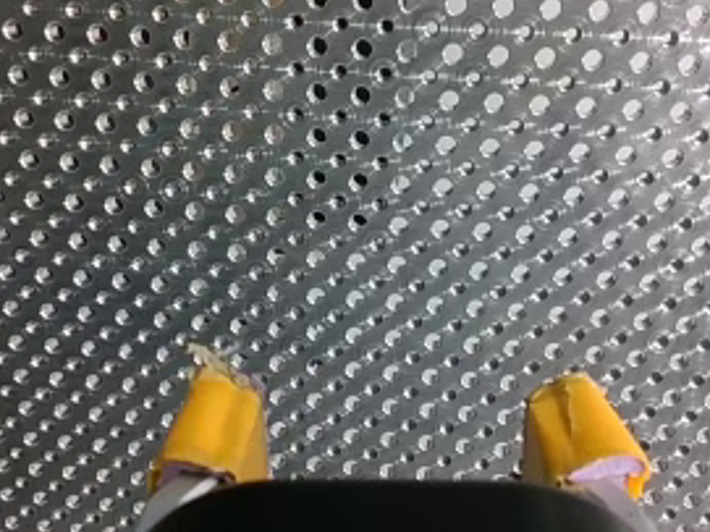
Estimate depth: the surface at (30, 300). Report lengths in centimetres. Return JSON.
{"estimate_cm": 40.6}
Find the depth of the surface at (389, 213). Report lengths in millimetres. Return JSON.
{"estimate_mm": 366}
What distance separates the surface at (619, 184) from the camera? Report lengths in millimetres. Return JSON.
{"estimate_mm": 349}
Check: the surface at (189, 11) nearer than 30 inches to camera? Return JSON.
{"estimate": true}
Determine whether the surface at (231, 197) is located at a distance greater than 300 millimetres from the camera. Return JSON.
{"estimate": true}
